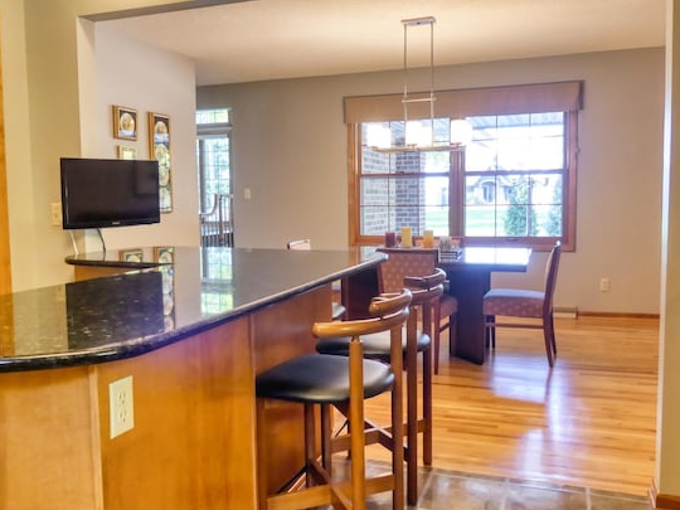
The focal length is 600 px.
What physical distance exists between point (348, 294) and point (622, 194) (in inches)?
133

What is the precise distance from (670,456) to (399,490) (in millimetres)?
1073

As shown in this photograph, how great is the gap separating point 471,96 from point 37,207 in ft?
13.8

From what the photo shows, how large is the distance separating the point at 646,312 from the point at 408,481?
433 cm

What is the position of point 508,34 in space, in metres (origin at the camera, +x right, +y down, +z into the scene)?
(1.40, -1.84, 5.01)

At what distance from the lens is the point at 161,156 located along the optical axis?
525cm

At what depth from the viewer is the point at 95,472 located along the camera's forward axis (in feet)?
3.83

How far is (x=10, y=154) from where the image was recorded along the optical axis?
138 inches

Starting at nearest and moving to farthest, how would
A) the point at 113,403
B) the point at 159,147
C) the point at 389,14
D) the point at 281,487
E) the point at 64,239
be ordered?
the point at 113,403, the point at 281,487, the point at 64,239, the point at 389,14, the point at 159,147

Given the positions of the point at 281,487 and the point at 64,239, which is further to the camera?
the point at 64,239

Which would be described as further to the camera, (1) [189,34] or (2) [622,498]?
(1) [189,34]

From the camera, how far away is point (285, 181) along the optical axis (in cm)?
691

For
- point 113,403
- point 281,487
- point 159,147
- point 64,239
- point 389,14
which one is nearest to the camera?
point 113,403

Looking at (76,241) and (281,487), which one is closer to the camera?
(281,487)

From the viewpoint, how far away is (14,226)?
11.6 feet

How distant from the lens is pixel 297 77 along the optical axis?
6661mm

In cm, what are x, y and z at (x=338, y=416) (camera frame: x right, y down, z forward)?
(-1, 90, 336)

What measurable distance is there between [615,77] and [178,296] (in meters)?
5.31

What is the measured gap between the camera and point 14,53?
11.4ft

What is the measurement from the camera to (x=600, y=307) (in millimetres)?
5914

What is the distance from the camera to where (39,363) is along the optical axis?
1.06m

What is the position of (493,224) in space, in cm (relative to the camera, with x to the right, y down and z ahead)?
(158, -31, 623)

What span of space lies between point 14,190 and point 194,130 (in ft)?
7.92
